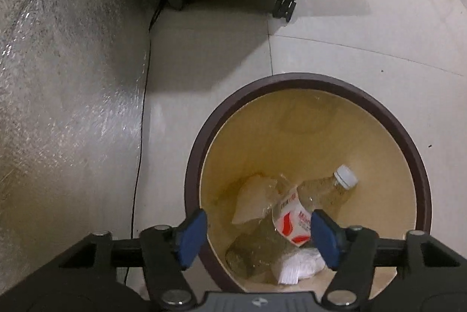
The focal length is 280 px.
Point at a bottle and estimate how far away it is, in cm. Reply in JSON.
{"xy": [283, 230], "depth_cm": 36.6}
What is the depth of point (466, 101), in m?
0.738
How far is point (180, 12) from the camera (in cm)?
63.0
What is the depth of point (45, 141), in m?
0.168
